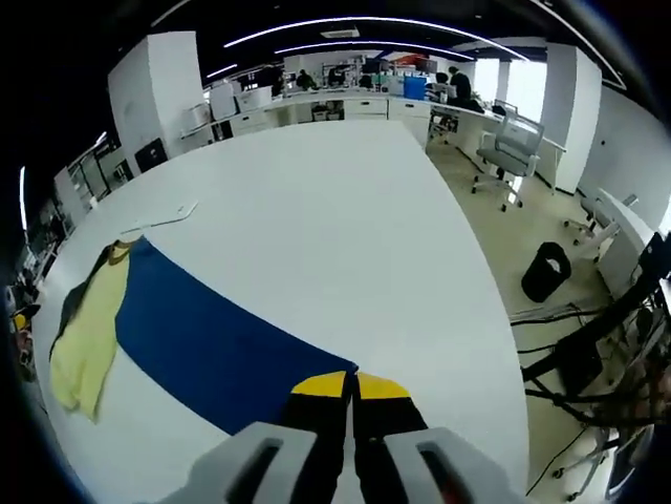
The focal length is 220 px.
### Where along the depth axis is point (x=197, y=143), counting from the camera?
Around 198.5 centimetres

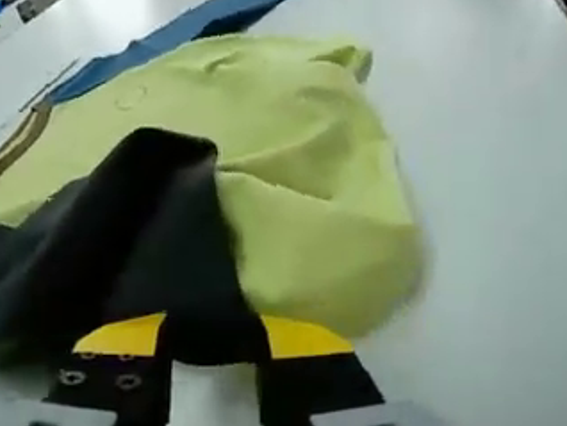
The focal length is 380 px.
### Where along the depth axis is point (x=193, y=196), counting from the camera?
Around 15.2 centimetres

